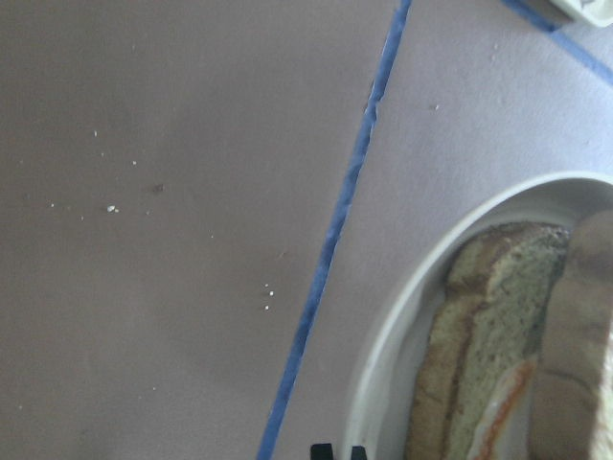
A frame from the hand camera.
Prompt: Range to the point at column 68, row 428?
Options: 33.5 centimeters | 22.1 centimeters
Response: 22.1 centimeters

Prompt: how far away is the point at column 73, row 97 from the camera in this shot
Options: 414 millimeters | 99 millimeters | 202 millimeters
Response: 202 millimeters

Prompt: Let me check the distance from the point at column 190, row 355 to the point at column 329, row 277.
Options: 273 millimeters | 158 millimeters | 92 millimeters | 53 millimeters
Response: 92 millimeters

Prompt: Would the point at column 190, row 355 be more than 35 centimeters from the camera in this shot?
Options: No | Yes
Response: No

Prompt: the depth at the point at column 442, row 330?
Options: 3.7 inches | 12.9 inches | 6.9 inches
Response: 6.9 inches

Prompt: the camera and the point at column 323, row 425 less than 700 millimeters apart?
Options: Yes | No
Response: Yes

